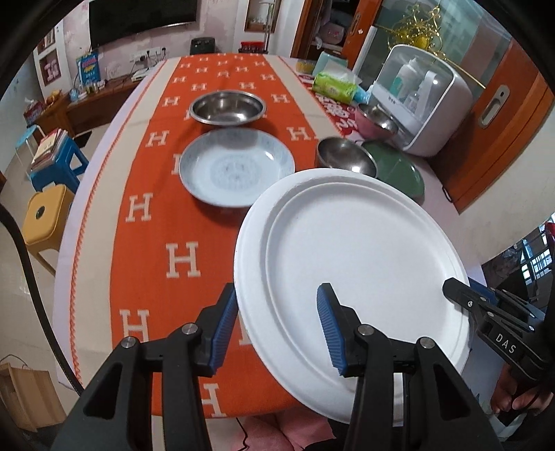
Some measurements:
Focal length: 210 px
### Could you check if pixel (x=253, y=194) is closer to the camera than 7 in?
no

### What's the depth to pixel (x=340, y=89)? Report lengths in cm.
It's 51.9 cm away.

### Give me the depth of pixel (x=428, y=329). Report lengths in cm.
Roughly 13.8 cm from the viewpoint.

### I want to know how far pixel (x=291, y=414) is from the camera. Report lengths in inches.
Close to 7.4 in.

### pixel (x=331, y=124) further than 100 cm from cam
no

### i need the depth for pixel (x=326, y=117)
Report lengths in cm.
47.9 cm.

